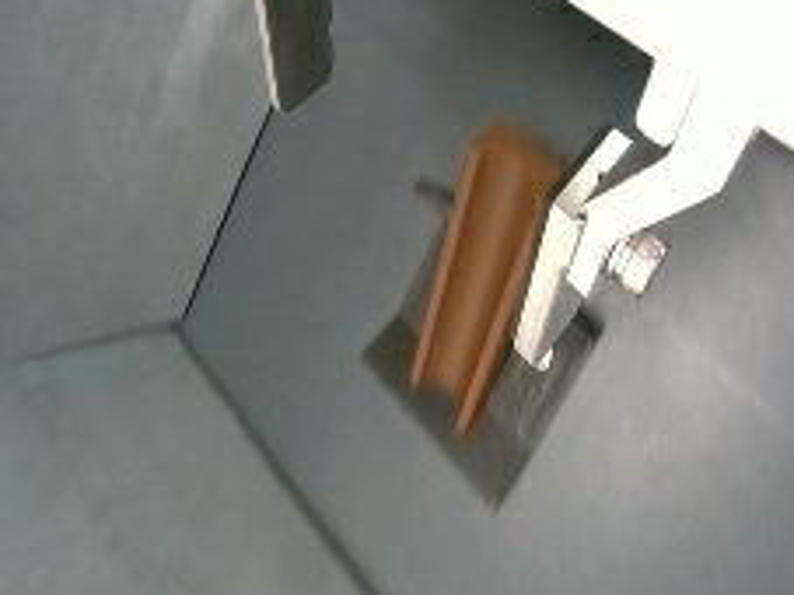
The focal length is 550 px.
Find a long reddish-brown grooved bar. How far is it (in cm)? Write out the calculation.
Pixel: (477, 274)
Opposite edges: (443, 393), (522, 135)
Span in pixels = √((522 - 443)² + (393 - 135)²) = 270 px
Physical span ≈ 15.5 cm
Depth = focal length · physical span / span in pixels = 550 · 15.5 / 270 = 31.6 cm
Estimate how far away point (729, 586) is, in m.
0.318
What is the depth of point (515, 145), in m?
0.268
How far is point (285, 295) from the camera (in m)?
0.458
